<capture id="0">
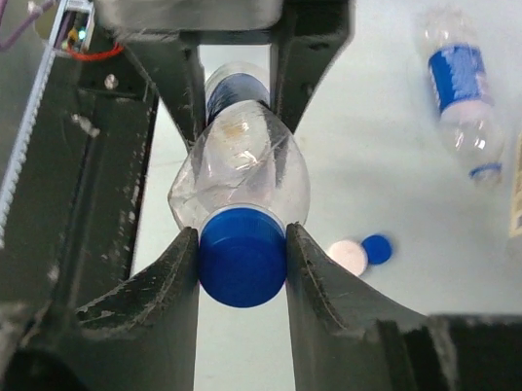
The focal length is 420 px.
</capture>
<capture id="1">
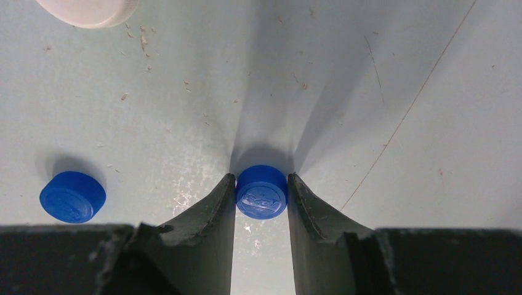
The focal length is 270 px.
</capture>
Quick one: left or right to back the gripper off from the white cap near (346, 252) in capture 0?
Left.
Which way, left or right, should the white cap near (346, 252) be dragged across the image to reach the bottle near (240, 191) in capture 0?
Left.
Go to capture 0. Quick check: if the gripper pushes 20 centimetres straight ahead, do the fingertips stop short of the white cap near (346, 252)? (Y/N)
N.
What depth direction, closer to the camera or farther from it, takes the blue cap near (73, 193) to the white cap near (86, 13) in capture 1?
Closer.
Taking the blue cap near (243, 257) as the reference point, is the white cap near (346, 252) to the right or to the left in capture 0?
Right.
